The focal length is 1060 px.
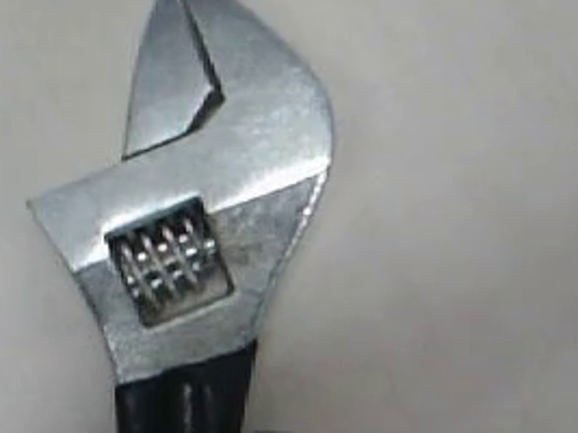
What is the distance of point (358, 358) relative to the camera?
17.7 cm

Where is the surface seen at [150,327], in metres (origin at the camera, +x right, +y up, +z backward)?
(-0.023, -0.018, -0.172)

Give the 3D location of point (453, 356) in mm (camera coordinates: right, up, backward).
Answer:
(27, -23, -178)

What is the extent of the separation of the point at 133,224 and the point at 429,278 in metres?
0.050

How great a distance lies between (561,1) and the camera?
18.5cm

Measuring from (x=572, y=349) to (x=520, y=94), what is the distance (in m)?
0.043

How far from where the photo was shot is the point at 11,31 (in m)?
0.178

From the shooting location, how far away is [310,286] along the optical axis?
17.8cm

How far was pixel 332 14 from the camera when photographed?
182mm

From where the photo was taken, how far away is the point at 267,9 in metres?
0.181

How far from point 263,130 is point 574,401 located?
0.222 ft

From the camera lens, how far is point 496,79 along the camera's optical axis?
18.3 centimetres

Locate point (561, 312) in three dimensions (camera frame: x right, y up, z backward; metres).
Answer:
(0.045, -0.016, -0.180)

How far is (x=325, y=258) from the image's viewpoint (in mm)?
178

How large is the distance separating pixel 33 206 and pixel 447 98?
7.1 cm

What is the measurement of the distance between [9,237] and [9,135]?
0.056 ft

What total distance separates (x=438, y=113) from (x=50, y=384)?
7.9 centimetres

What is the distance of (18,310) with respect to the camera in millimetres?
174
